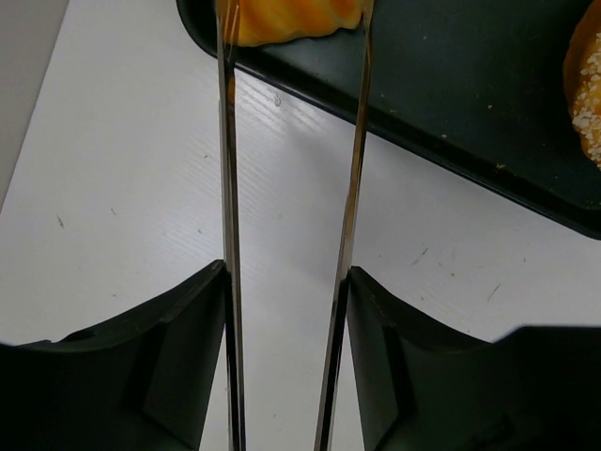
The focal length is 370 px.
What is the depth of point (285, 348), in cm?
31.4
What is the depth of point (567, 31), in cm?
22.3
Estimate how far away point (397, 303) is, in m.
0.10
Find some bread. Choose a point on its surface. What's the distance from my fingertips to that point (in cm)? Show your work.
Where the fingertips would meet: pixel (285, 270), depth ≈ 14.9 cm
Bread: pixel (268, 21), depth ≈ 21.4 cm
Ahead = object depth - fingertip depth = 21.4 - 14.9 = 6.5 cm
Right of the fingertips ≈ -1.3 cm
Down from the fingertips ≈ -13.8 cm
Total distance = sqrt(ahead^2 + right^2 + down^2) = sqrt(6.5^2 + (-1.3)^2 + (-13.8)^2) = 15.3 cm
